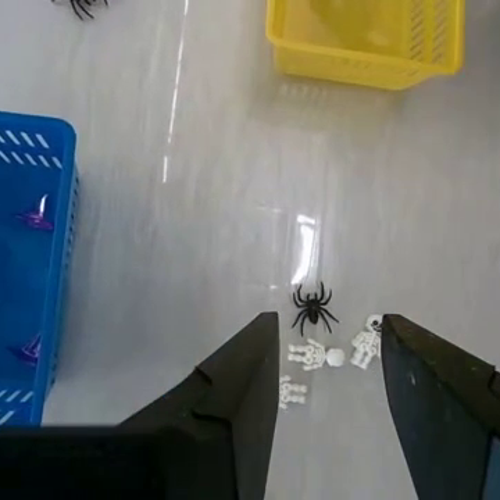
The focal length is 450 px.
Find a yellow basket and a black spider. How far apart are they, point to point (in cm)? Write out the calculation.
Yellow basket: pixel (381, 43), depth ≈ 30.5 cm
Black spider: pixel (313, 304), depth ≈ 28.6 cm
Offset across the image ≈ 18.2 cm
Depth offset = 30.5 - 28.6 = 1.9 cm
Straight-line distance = sqrt(offset across the image^2 + depth offset^2) = sqrt(18.2^2 + 1.9^2) = 18.3 cm
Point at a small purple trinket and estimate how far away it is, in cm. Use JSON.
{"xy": [32, 217], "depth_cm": 26.0}
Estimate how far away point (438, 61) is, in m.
0.268
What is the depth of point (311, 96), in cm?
29.8
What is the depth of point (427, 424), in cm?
7.9
